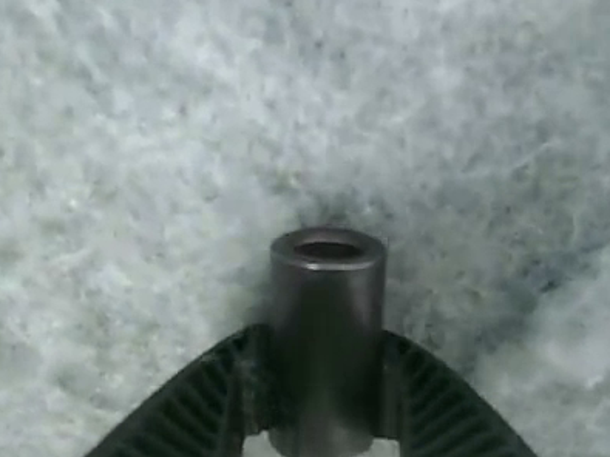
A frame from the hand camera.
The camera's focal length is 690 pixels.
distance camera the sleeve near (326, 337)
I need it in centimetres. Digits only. 10.6
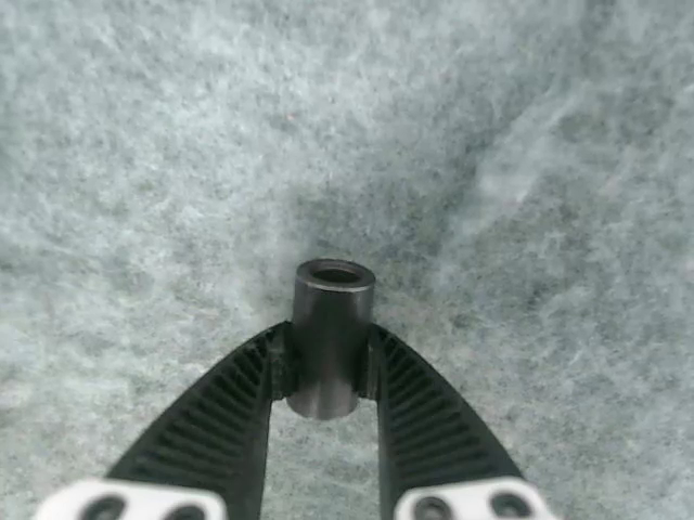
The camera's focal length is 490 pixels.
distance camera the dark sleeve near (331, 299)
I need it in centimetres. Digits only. 10.8
